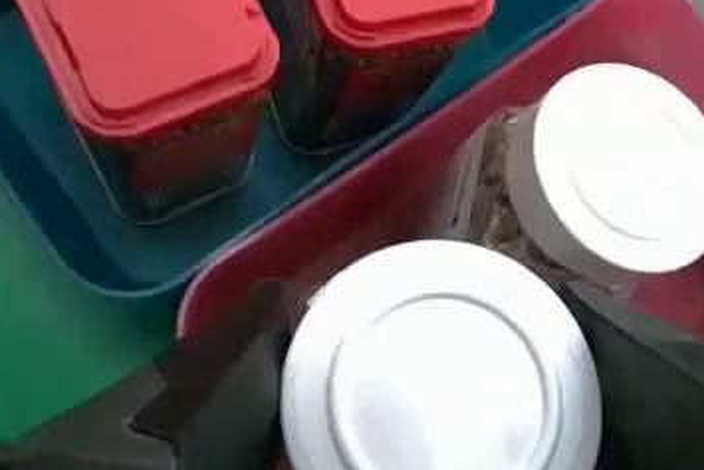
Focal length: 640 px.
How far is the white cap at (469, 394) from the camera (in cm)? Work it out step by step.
True size ≈ 4.1 cm
Opposite edges: (282, 397), (597, 392)
Apparent size = √((597 − 282)² + (397 − 392)²) = 315 px
Distance = focal length × true size / apparent size = 640 × 4.1 / 315 = 8.3 cm
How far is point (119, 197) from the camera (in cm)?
18.0
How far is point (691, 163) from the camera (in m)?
0.128
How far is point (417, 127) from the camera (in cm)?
16.4
